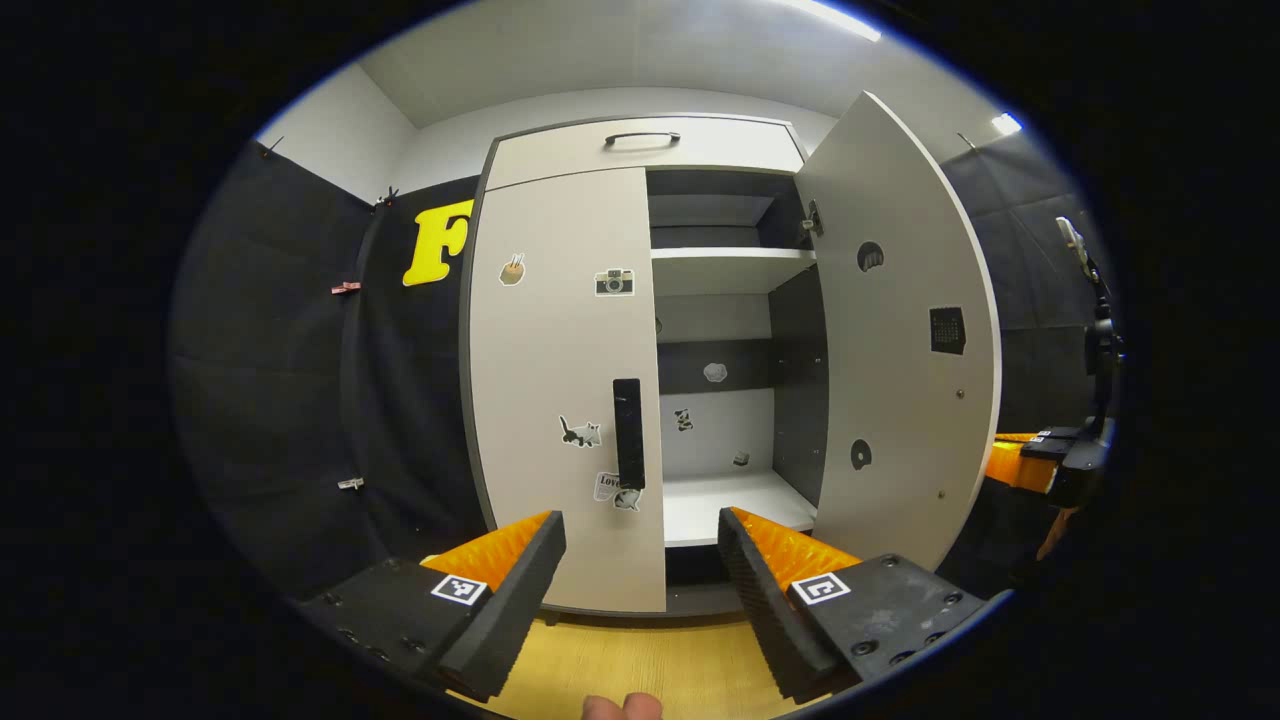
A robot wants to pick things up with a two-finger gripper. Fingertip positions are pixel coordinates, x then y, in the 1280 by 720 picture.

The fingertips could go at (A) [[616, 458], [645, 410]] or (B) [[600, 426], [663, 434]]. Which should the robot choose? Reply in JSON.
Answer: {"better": "B", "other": "finger_hits_object"}

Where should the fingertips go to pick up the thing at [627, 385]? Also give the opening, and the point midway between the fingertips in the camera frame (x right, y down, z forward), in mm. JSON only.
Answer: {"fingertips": [[610, 433], [652, 433]], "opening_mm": 50, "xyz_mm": [-7, 92, 373]}

